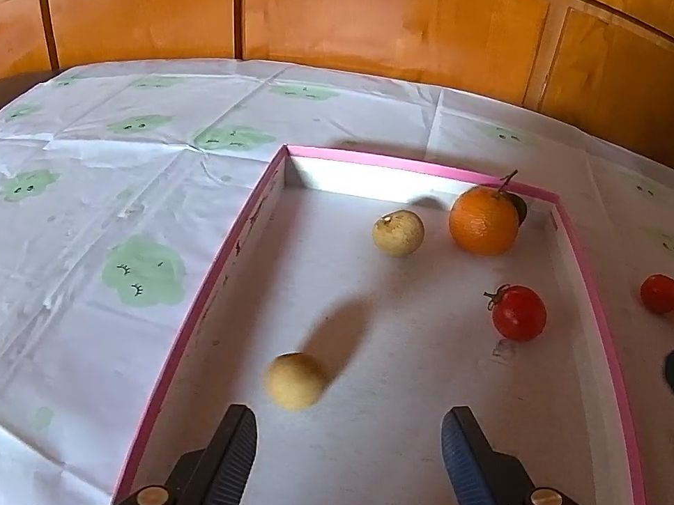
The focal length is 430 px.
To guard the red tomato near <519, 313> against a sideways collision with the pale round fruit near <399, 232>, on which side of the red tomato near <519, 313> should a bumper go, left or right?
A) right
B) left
B
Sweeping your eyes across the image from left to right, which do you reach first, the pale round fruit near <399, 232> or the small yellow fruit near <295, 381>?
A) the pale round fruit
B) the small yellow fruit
B
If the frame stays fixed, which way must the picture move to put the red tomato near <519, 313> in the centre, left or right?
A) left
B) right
A
